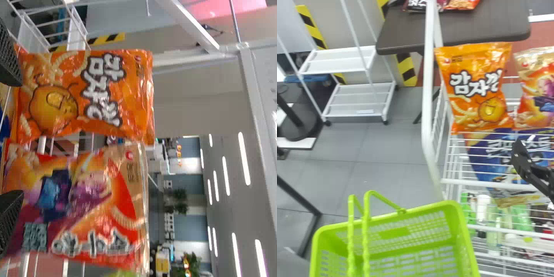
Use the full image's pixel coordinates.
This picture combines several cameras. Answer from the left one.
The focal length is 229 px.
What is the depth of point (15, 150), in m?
0.313
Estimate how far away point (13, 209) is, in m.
0.143
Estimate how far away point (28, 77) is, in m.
0.331
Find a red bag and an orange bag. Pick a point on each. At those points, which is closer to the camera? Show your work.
Red bag: at (79, 202), depth ≈ 27.1 cm
Orange bag: at (62, 92), depth ≈ 33.0 cm
Depths: 27.1 < 33.0
Closer: red bag
